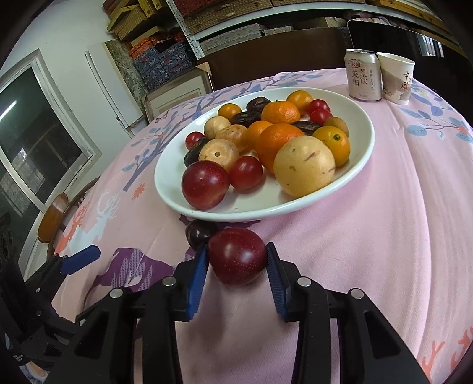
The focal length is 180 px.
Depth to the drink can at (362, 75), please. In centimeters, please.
18.3 centimeters
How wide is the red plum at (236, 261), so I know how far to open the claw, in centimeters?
3.5 centimeters
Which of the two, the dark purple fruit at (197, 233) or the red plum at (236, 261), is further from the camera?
the dark purple fruit
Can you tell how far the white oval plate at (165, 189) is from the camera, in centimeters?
17.4 centimeters
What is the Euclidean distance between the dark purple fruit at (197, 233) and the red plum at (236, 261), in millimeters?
46 millimeters
